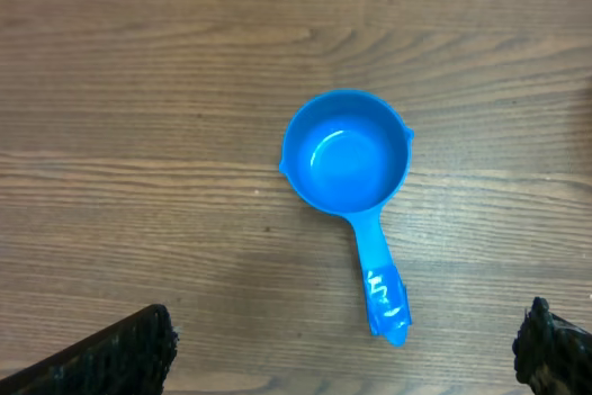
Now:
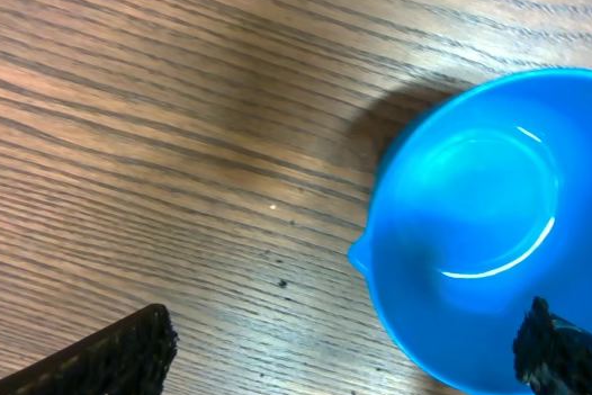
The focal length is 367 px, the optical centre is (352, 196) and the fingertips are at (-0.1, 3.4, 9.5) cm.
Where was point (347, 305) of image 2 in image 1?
[302, 232]
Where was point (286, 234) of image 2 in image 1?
[265, 203]
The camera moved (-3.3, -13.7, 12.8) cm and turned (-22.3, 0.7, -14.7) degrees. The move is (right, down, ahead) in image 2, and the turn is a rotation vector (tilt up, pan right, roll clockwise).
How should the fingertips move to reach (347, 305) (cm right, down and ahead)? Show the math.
Same point in image 1: (302, 232)
Lens distortion: small
Without the rotation = (302, 232) rotated by (22.3, -0.7, 14.7) degrees = (306, 72)
Parallax in y = 72 - 305 = -233 px
Pixels from centre = 72 - 196 = -124 px
Depth = (focal length * move down - pixels from centre * move ahead) / parallax = (367 * (-13.7) - (-124) * 12.8) / (-233) = (-5027.9 - (-1587.2)) / (-233) = -3440.7 / (-233) = 14.8 cm
Right of the camera = (x - centre x) * depth / focal length = (347 - 352) * 14.8 / 367 = -0.2 cm
Down from the camera = (y - centre y) * depth / focal length = (305 - 196) * 14.8 / 367 = 4.4 cm
Offset = (right, down, depth) - fingertips = (-0.2, 4.4, 14.8) - (-0.1, 3.4, 9.5) = (-0.1, 1.0, 5.3) cm
Between the fingers? no
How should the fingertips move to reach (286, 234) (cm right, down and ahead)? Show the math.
Same point in image 1: (265, 203)
Lens distortion: small
Without the rotation = (265, 203) rotated by (22.3, -0.7, 14.7) degrees = (273, 29)
Parallax in y = 29 - 234 = -205 px
Pixels from centre = 29 - 196 = -167 px
Depth = (focal length * move down - pixels from centre * move ahead) / parallax = (367 * (-13.7) - (-167) * 12.8) / (-205) = (-5027.9 - (-2137.6)) / (-205) = -2890.3 / (-205) = 14.1 cm
Right of the camera = (x - centre x) * depth / focal length = (286 - 352) * 14.1 / 367 = -2.5 cm
Down from the camera = (y - centre y) * depth / focal length = (234 - 196) * 14.1 / 367 = 1.5 cm
Offset = (right, down, depth) - fingertips = (-2.5, 1.5, 14.1) - (-0.1, 3.4, 9.5) = (-2.4, -1.9, 4.6) cm
Between the fingers? no
